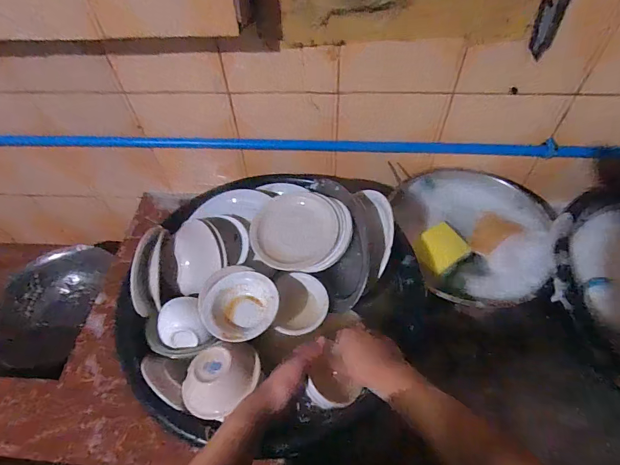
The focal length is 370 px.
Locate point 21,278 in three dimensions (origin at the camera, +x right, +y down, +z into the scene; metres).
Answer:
(-0.739, 0.117, 0.930)

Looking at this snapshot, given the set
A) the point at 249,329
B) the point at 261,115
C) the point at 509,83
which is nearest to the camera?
the point at 249,329

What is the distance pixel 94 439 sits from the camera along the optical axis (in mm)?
577

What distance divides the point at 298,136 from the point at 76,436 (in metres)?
0.644

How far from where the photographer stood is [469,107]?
2.182 feet

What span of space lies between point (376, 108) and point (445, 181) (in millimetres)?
210

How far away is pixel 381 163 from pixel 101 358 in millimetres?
661

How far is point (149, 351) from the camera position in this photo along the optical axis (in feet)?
1.828

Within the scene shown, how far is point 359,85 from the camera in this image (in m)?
0.657

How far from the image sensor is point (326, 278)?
0.598m

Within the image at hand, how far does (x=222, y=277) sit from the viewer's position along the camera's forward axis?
57.6 centimetres

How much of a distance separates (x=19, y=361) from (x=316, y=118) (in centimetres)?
93.4

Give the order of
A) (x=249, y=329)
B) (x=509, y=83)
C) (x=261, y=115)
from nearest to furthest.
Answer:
(x=249, y=329) → (x=509, y=83) → (x=261, y=115)

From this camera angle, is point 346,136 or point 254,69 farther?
point 346,136

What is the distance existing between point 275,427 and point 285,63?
21.81 inches

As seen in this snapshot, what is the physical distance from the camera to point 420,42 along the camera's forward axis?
0.591 m

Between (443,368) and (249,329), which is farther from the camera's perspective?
(443,368)

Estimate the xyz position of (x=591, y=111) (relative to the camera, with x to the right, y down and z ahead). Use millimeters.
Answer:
(486, -209, 653)

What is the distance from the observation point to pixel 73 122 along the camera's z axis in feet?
3.430

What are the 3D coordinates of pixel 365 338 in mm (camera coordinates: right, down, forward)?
(74, 142, 502)

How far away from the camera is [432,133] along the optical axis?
2.365 ft

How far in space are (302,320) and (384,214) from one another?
0.707ft
